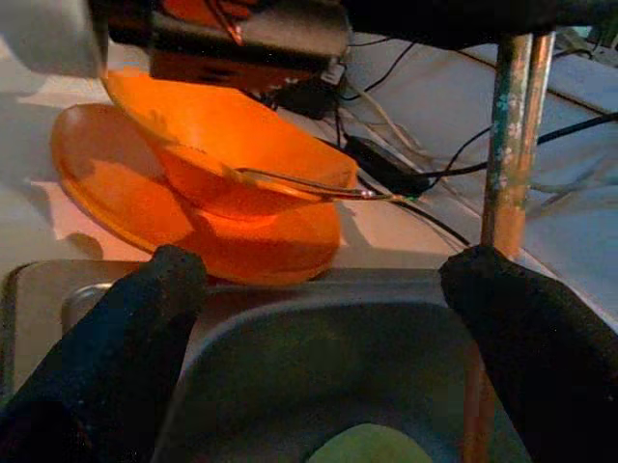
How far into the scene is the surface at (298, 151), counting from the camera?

Around 353 mm.

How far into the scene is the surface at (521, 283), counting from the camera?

Around 77 mm.

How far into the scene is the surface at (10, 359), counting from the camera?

Around 150 mm.

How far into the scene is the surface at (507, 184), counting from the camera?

Around 97 mm.

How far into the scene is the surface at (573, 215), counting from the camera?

Around 399 mm.

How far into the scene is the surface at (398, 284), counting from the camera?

Around 333 mm.

